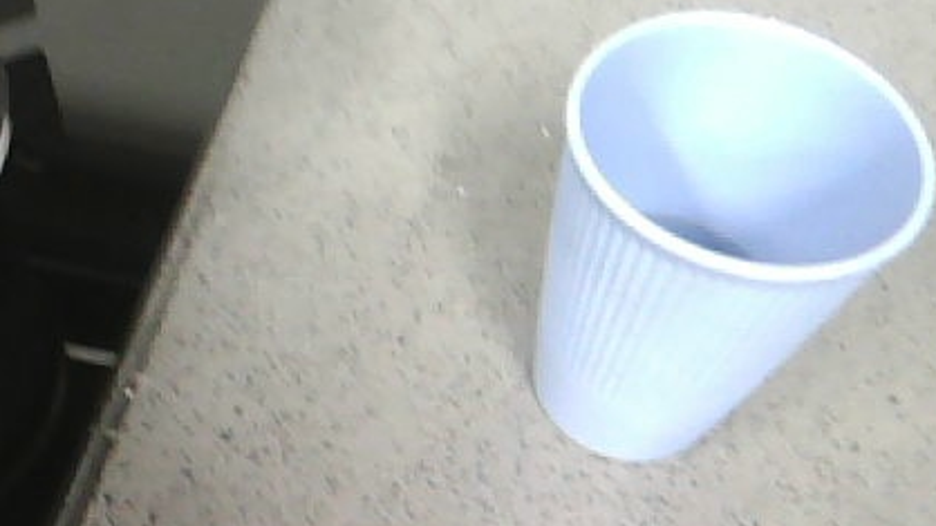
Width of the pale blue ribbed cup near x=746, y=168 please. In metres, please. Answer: 0.108 m.
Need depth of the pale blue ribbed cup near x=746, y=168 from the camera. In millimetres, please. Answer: 295 mm.
